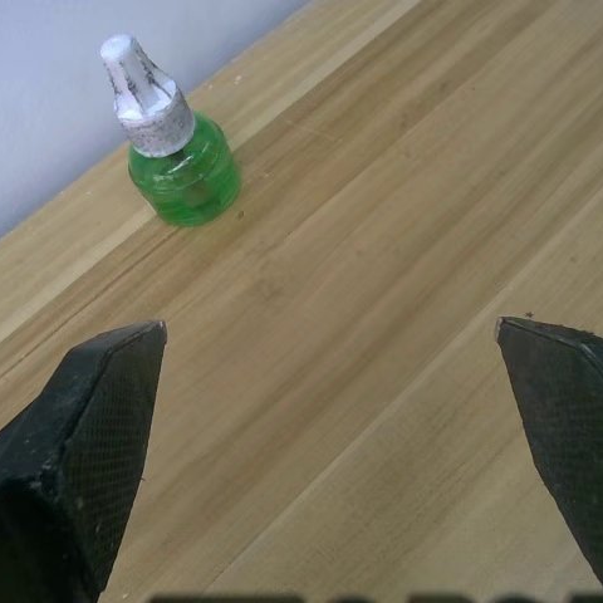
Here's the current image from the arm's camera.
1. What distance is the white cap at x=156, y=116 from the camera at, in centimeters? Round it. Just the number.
19
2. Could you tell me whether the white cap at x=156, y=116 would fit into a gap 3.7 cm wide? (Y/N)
Y
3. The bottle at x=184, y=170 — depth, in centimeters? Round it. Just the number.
21
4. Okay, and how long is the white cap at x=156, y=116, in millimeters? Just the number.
46
